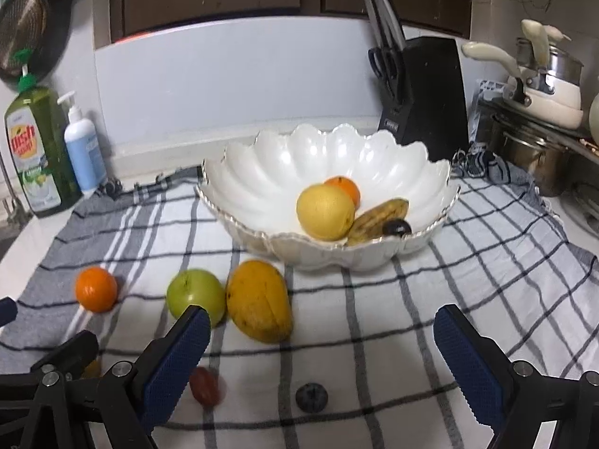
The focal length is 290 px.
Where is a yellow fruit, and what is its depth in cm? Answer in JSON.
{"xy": [326, 212], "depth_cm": 26.9}
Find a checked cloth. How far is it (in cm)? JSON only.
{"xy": [482, 278], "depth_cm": 26.5}
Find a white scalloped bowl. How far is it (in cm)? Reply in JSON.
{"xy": [270, 178], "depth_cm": 39.5}
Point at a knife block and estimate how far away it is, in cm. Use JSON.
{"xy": [430, 89], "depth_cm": 39.1}
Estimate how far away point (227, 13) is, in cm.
38.4
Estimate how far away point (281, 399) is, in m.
0.170
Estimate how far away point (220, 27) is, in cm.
37.0
